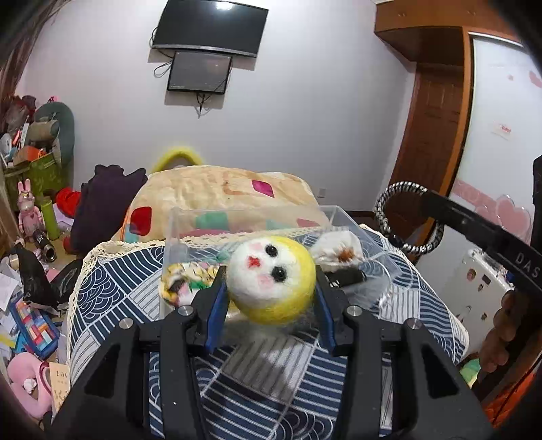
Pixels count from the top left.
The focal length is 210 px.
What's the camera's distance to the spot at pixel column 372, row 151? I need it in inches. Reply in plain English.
The spot at pixel column 372, row 151 has a depth from the camera of 76.5 inches.
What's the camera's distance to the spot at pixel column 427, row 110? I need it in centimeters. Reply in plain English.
The camera sees the spot at pixel column 427, row 110 at a depth of 151.5 centimeters.
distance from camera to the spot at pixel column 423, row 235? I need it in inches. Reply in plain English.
The spot at pixel column 423, row 235 lies at roughly 45.6 inches from the camera.
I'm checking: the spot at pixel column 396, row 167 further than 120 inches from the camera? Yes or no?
no
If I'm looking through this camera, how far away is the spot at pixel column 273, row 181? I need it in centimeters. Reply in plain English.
The z-distance from the camera to the spot at pixel column 273, row 181 is 86.0 centimeters.
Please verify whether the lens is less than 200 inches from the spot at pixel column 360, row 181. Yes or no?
yes
